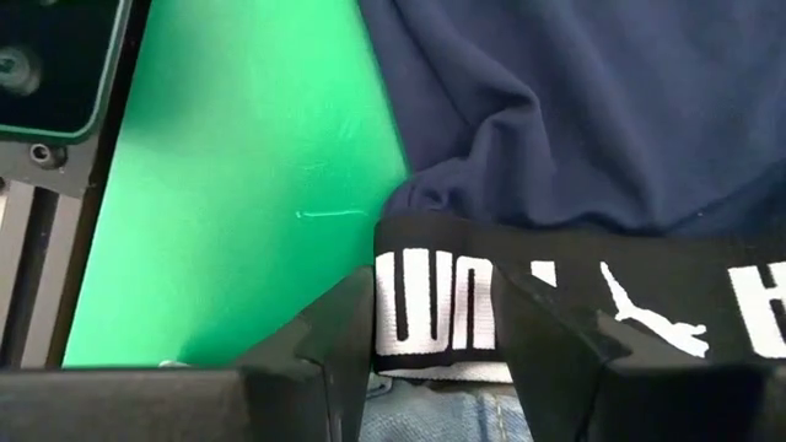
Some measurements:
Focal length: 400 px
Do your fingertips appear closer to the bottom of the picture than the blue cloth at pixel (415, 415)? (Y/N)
N
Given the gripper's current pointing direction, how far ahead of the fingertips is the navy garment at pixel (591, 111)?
0.024 metres
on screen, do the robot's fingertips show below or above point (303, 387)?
Above
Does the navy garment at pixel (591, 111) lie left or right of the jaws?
Right
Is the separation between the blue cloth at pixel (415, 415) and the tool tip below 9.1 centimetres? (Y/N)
Y
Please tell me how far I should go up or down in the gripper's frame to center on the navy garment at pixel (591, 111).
Up by 0.045 metres
